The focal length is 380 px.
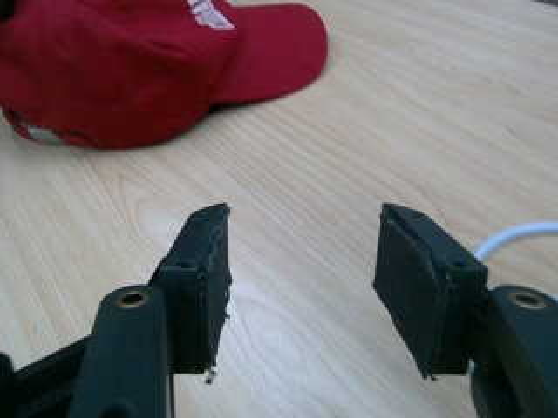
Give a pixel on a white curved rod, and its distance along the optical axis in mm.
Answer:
[553, 229], 210 mm

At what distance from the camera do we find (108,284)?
0.653 feet

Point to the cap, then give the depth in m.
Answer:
[129,70], 0.247 m

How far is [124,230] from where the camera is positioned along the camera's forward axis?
22.3cm

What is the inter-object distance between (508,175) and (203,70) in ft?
0.705

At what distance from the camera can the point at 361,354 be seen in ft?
0.562

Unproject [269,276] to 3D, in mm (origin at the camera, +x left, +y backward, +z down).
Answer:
(5, -199, 35)

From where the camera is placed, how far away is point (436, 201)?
23.0 centimetres

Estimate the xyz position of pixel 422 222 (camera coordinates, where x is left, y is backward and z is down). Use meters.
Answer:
(-0.034, -0.090, 0.003)

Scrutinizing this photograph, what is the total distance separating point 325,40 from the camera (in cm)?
34.1

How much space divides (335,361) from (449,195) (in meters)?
0.126

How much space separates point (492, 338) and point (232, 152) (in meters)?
0.221

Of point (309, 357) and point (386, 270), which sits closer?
point (386, 270)

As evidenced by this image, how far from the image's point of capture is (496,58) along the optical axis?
0.341 meters

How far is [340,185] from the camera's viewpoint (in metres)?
0.242

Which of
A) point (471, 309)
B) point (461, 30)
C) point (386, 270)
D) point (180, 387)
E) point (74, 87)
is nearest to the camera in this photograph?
point (471, 309)

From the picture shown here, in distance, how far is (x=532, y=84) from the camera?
1.021ft

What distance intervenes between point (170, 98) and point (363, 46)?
20.3 centimetres

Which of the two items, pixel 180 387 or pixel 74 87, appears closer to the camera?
pixel 180 387
